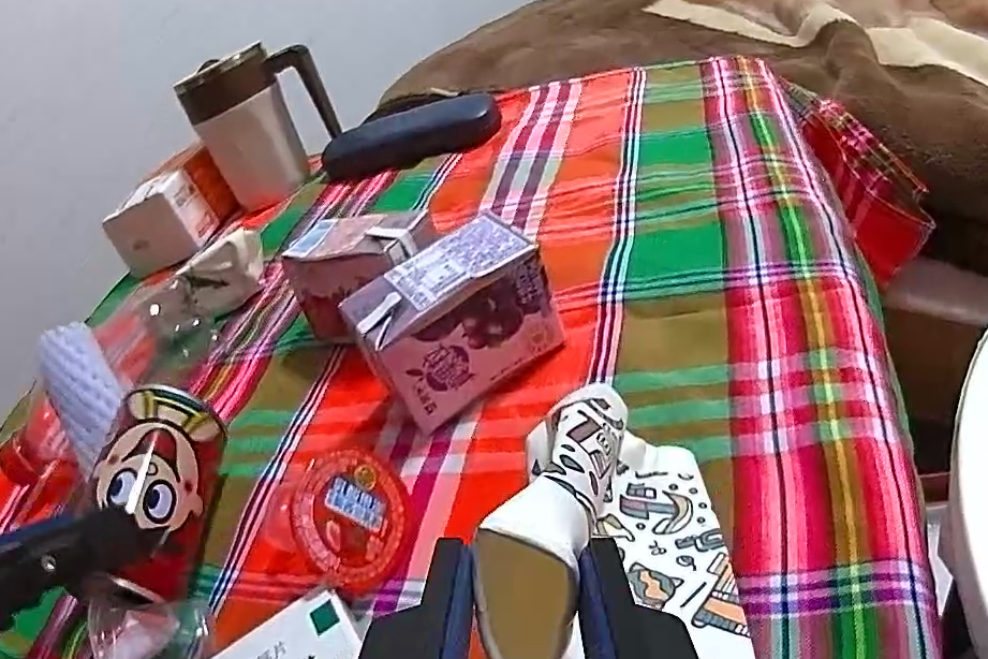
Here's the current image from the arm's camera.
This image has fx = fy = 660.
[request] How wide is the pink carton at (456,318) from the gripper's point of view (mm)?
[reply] Around 70mm across.
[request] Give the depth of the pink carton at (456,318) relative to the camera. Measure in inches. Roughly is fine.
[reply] I'd say 9in.
